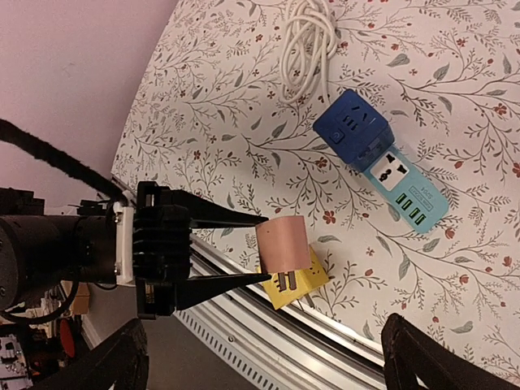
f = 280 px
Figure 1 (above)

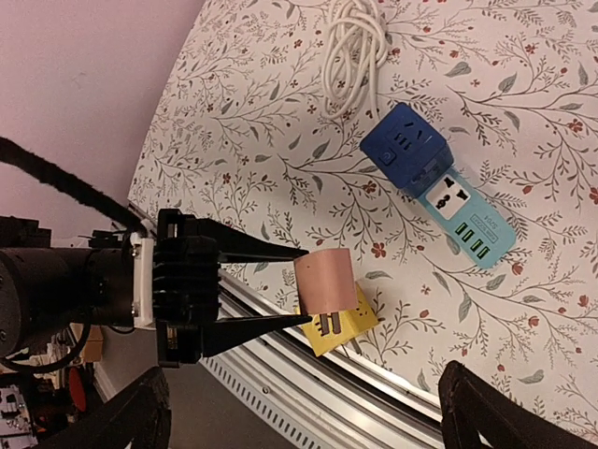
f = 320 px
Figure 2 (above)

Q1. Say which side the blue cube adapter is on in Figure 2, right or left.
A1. right

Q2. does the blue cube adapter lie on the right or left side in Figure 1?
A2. right

